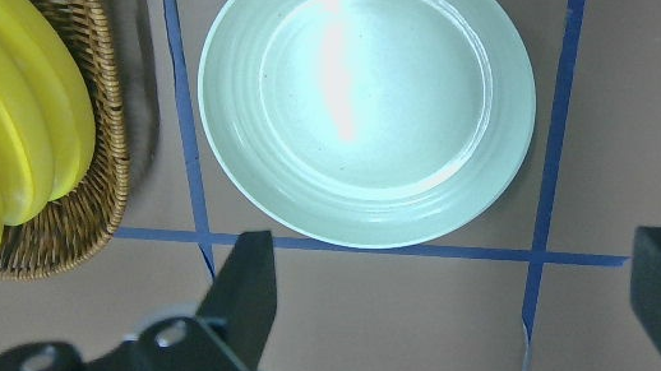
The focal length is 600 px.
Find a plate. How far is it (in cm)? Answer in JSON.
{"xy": [366, 86], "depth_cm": 36.2}
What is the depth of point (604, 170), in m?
0.385
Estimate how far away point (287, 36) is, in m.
0.349
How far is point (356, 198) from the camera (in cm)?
39.2
